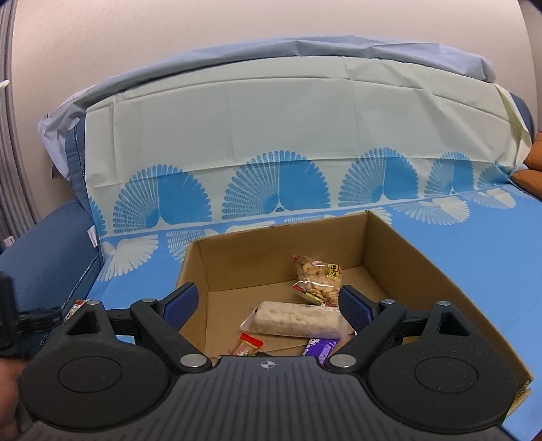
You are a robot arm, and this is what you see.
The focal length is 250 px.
Say how far the spread sheet seen at <474, 254> is from the cracker bag seen at <318, 276>. I need it in inches. Reply in plain English.
~15.2 inches
Determine whether the cardboard box seen at <438, 275> or the spread sheet seen at <474, 254> is closer to the camera. Reply in plain English.
Looks like the cardboard box.
How much distance separates the camera from the cracker bag seen at <318, 276> (inches)? Reply in plain English.
The cracker bag seen at <318, 276> sits about 13.3 inches away.
Ranking the surface at <319, 25> and the long wrapped bar seen at <295, 317> by distance from the camera, which comes out farther? Reply in plain English.
The surface at <319, 25>.
Which is nearer to the camera, would you say: the surface at <351, 53> or the surface at <166, 293>? Reply in plain English.
Closer: the surface at <166, 293>
